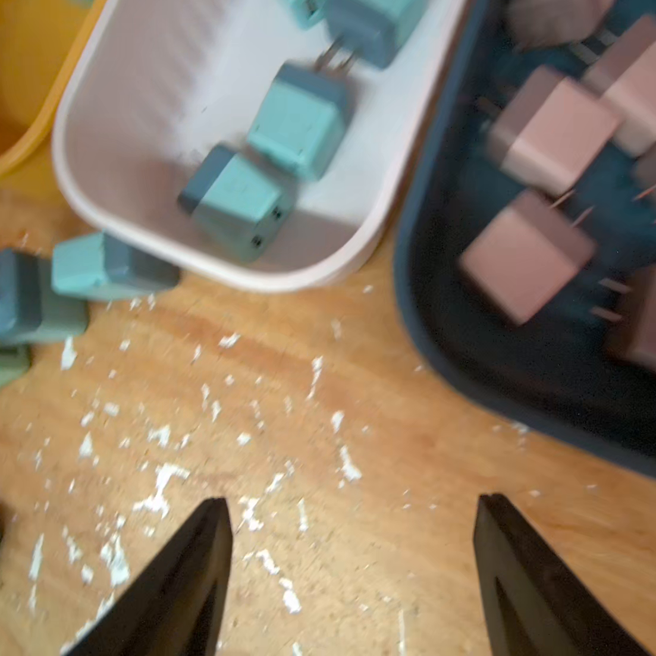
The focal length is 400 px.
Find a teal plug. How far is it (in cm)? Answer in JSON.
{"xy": [239, 206], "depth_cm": 20.5}
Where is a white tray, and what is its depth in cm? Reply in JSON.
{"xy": [195, 37], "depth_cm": 23.8}
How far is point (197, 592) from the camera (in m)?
0.079
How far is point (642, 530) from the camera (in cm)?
17.9
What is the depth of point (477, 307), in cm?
20.3
